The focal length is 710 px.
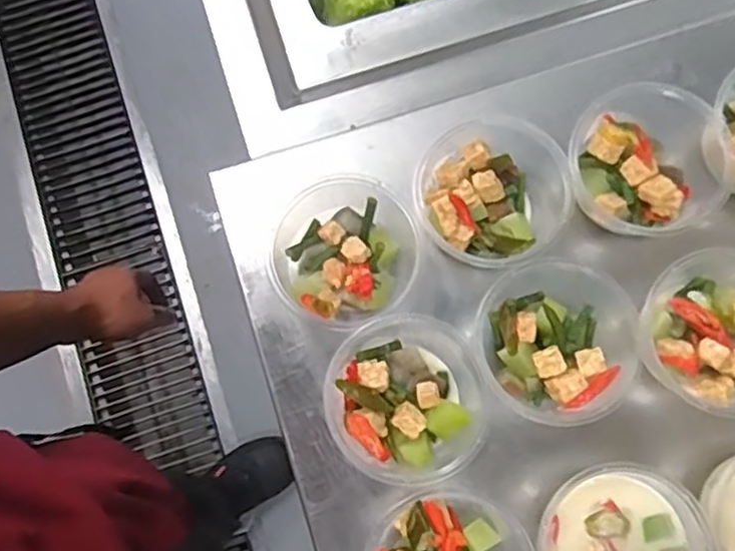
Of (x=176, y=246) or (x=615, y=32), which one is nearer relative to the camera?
(x=615, y=32)

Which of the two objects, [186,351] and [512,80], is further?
[186,351]

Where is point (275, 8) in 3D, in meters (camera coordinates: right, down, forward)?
(-0.076, -0.220, 0.579)

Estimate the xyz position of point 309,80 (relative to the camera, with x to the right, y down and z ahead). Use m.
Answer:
(-0.048, -0.158, 0.572)

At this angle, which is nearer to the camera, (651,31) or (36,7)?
(651,31)

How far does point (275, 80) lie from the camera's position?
0.570 m

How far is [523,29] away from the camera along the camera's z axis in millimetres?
583

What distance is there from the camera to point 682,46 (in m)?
0.560

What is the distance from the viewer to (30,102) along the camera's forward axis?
1528 millimetres

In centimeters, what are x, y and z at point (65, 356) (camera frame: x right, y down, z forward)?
(-60.7, 16.2, 139.5)

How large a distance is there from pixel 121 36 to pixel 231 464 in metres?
0.921

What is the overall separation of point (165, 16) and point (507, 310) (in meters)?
1.297

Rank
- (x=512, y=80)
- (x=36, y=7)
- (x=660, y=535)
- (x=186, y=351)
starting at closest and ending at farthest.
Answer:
(x=660, y=535)
(x=512, y=80)
(x=186, y=351)
(x=36, y=7)

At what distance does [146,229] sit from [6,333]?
3.119 ft

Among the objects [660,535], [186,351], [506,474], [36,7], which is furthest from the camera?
[36,7]

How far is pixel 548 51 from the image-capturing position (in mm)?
560

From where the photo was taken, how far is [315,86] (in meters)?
0.568

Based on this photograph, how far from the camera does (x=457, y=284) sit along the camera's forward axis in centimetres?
52.8

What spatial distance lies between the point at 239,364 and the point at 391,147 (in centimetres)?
91.8

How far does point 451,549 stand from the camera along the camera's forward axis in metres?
0.436

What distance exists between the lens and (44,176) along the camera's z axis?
4.921 ft

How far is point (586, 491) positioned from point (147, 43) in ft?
4.527

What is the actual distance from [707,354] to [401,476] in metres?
0.212
